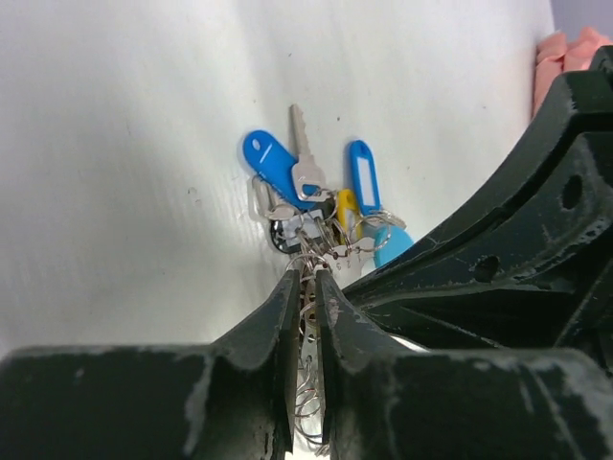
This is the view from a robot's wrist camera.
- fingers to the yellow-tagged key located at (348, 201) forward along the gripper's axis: 7 cm.
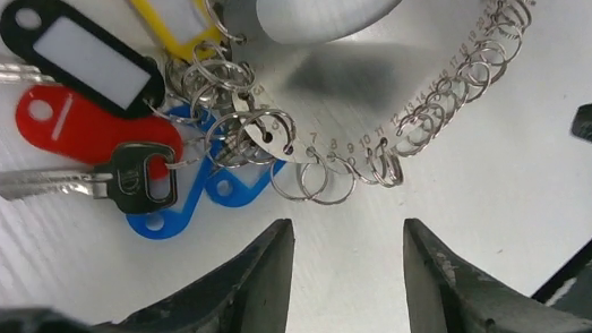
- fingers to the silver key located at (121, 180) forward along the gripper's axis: 1 cm.
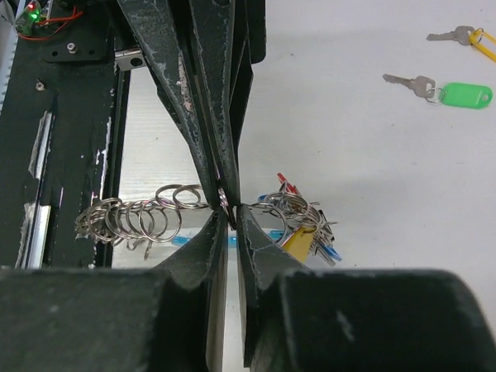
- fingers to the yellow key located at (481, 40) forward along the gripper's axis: 25 cm.
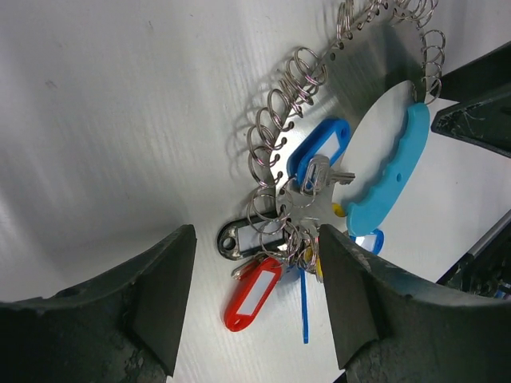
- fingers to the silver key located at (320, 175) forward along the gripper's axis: 4 cm.
